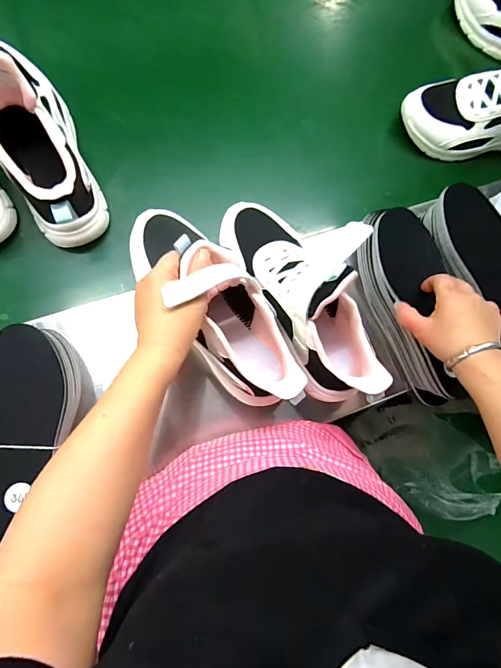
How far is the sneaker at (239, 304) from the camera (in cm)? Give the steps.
Opposite edges: (143, 212), (293, 399)
True size parallel to the image plane ≈ 25.3 cm
Size in pixels = √((293 − 143)² + (399 − 212)²) = 240 px
Focal length ≈ 370 px
Depth = focal length × true size / size in pixels = 370 × 25.3 / 240 = 39.0 cm
